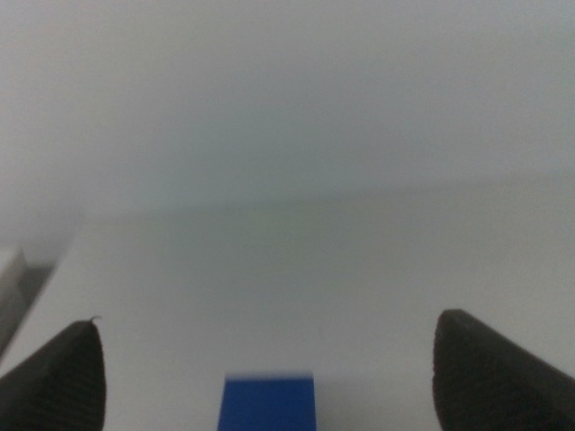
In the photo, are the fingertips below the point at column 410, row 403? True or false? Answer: False
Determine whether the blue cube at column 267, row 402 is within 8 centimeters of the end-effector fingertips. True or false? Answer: False
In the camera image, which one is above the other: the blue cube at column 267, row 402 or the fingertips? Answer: The fingertips
